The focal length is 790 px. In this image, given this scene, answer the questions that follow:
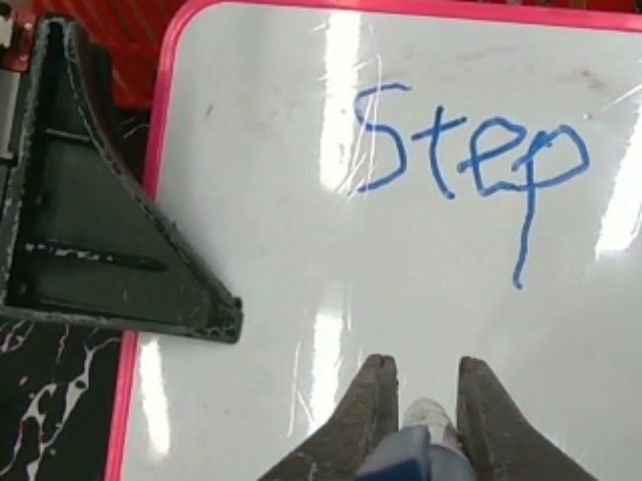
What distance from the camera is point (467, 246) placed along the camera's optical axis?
267 mm

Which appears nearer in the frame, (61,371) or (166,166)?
(166,166)

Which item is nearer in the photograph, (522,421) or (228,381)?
(522,421)

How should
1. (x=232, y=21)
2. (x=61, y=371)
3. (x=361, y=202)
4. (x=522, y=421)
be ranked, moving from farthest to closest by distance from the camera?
(x=61, y=371) → (x=232, y=21) → (x=361, y=202) → (x=522, y=421)

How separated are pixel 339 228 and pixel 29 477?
0.223 m

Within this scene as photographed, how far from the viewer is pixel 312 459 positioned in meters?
0.097

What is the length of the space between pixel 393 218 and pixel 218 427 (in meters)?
0.101

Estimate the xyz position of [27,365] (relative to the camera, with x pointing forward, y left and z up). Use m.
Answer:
(0.444, 0.155, -0.067)

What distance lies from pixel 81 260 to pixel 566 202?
16.7cm

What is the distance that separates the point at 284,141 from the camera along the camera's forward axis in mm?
293

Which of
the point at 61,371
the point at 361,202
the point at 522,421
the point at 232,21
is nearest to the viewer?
the point at 522,421

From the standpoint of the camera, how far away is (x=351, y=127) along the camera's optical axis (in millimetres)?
285

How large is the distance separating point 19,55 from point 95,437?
8.16 inches

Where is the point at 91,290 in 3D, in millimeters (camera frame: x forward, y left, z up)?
(287, 79, -18)

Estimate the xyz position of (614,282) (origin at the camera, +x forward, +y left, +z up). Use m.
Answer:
(0.248, -0.096, -0.014)

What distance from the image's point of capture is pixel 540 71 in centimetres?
26.2

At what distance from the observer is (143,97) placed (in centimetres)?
53.6

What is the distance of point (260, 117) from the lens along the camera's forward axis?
0.975 ft

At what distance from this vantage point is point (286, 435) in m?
0.286

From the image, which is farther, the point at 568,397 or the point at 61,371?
the point at 61,371

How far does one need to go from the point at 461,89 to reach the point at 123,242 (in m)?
0.128

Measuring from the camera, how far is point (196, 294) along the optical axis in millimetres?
290

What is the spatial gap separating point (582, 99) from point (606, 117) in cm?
1.0
